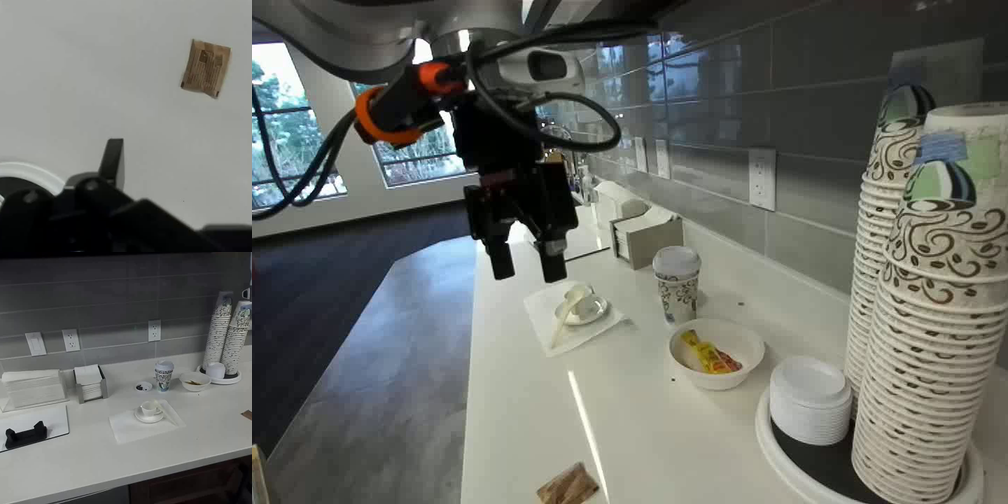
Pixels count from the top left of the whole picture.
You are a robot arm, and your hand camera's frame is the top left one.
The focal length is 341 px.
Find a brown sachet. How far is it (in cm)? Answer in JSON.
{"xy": [206, 69], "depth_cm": 42.2}
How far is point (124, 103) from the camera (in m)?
0.452
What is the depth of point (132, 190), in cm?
46.7
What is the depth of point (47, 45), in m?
0.458
